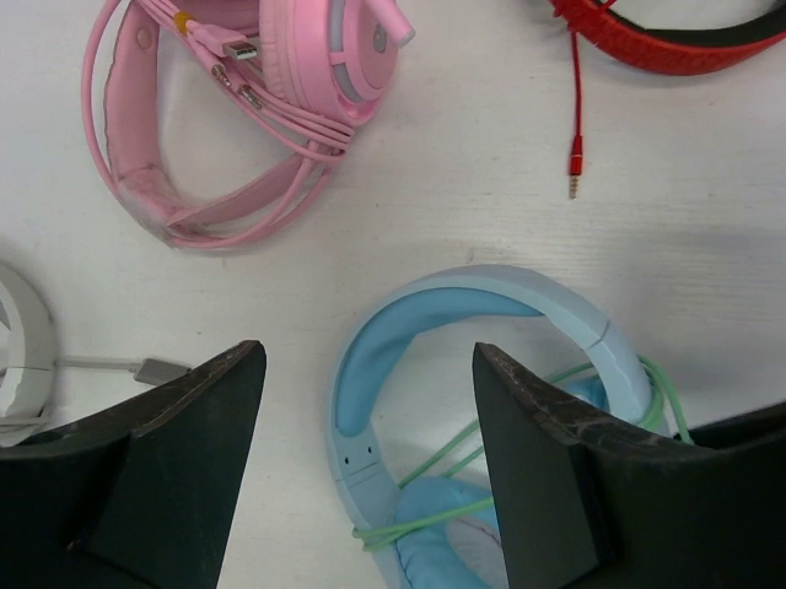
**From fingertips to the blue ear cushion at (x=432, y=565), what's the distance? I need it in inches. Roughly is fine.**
Something like 7 inches.

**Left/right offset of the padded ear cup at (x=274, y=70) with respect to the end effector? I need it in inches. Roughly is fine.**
Maybe 2 inches to the left.

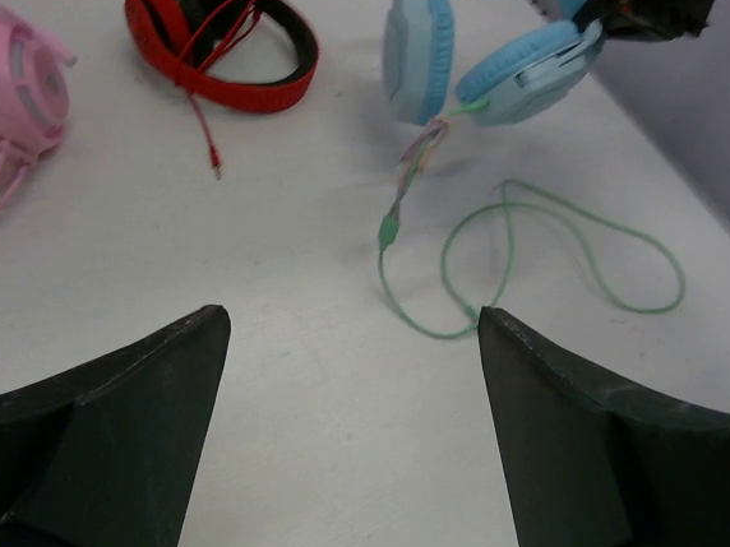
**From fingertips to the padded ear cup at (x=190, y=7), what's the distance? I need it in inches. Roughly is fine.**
Something like 17 inches.

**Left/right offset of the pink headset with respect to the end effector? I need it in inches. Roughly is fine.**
Maybe 10 inches to the left.

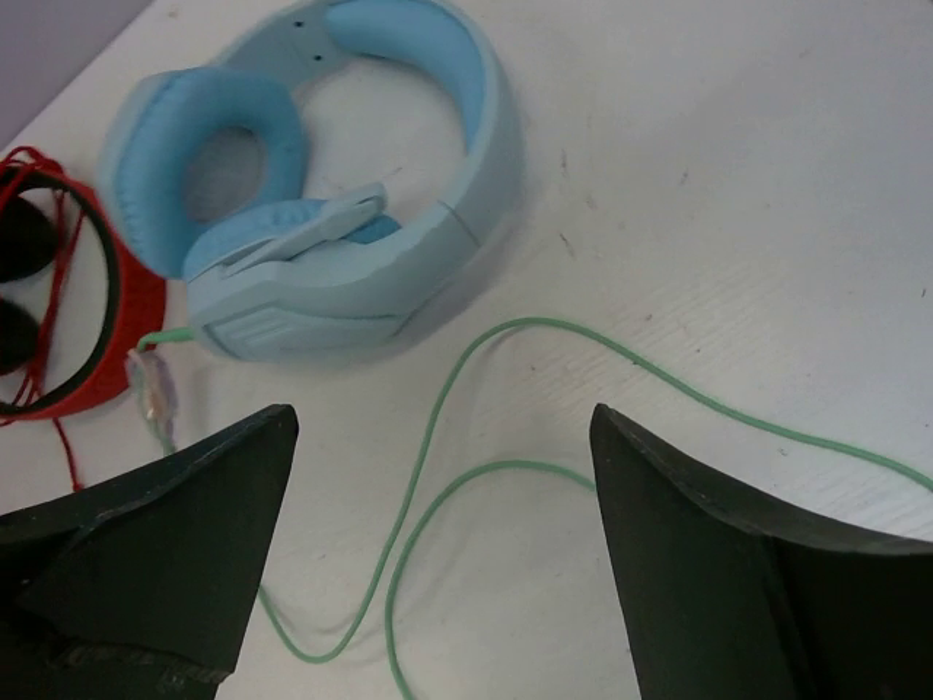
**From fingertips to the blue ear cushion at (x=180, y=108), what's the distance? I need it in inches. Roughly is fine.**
Something like 8 inches.

